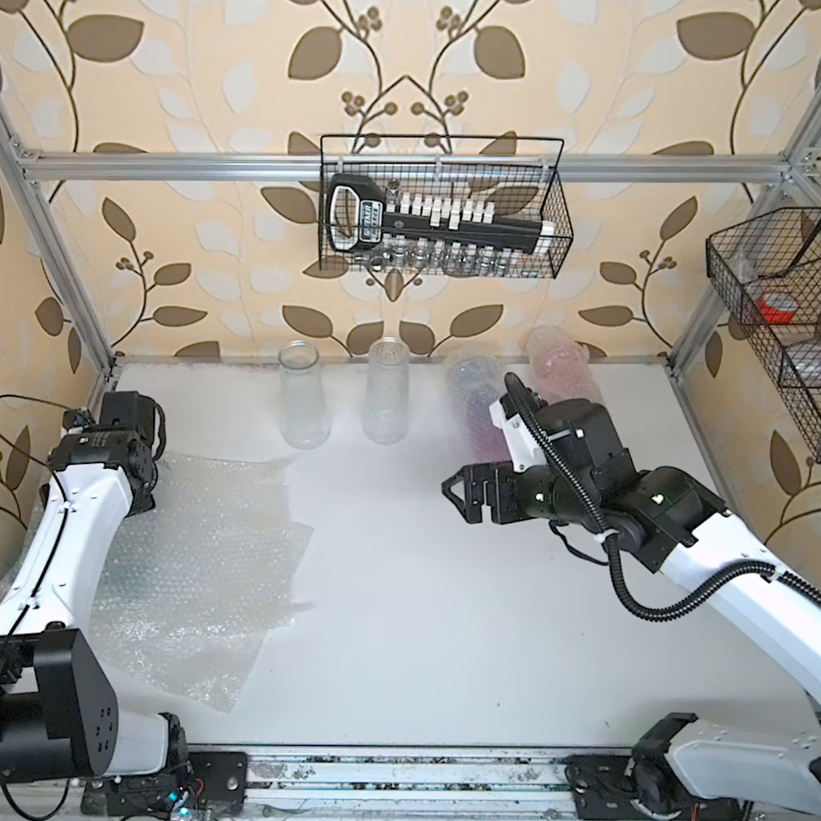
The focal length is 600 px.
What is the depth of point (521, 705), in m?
0.82
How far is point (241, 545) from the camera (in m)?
0.95
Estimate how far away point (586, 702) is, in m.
0.82
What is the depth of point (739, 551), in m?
0.48
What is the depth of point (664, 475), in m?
0.53
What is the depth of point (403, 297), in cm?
114.9
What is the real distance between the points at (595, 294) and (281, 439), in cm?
64.7
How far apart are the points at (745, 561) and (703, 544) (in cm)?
3.1
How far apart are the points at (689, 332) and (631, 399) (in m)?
0.21
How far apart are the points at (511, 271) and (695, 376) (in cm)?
59.1
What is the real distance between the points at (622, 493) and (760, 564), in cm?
11.3
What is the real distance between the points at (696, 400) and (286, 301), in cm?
84.8
